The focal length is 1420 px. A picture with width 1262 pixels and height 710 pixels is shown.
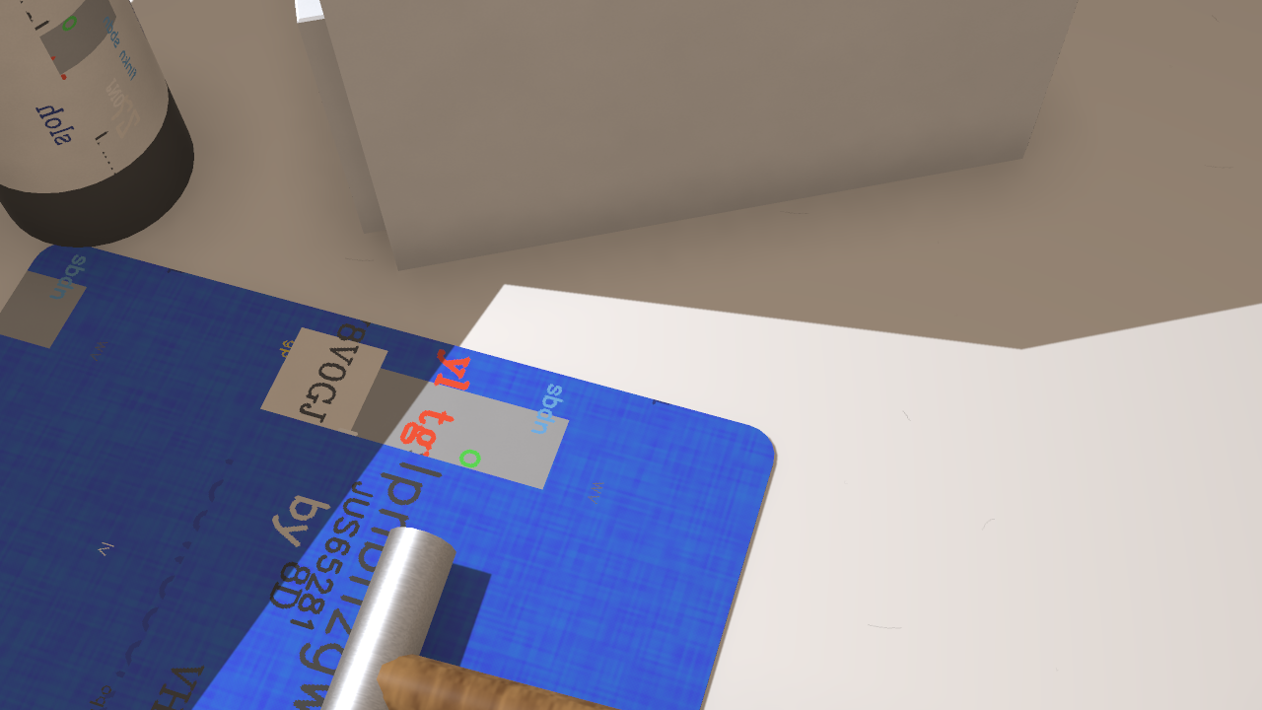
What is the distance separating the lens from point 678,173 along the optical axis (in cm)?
60.3

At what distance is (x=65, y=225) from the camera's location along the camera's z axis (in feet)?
2.020

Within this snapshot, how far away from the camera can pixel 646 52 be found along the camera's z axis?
53.5 cm

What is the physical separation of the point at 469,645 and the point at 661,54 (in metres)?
0.235

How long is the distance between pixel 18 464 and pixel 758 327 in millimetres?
310

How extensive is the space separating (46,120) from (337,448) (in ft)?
0.566

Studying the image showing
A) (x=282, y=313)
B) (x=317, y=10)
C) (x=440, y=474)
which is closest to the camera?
(x=317, y=10)

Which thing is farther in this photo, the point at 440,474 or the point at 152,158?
the point at 152,158

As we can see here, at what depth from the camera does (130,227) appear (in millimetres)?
629

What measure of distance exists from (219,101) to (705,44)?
262 millimetres

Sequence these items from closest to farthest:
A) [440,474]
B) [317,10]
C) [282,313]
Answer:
1. [317,10]
2. [440,474]
3. [282,313]

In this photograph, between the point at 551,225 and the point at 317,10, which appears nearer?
the point at 317,10

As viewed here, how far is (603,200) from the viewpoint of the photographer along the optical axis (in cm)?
60.9

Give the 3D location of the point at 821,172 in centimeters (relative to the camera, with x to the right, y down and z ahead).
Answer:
(8.4, -8.1, 62.4)

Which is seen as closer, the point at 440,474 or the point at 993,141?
the point at 440,474

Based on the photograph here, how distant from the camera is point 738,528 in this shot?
0.555 metres

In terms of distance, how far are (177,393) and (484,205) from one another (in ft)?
0.493

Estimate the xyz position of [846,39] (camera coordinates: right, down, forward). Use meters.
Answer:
(0.084, -0.123, 0.552)

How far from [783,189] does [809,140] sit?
0.033m

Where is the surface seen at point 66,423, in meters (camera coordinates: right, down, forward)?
(-0.233, 0.028, 0.585)

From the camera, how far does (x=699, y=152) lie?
0.594m

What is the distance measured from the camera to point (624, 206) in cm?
61.6

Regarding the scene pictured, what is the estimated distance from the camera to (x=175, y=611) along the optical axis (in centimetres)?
54.3
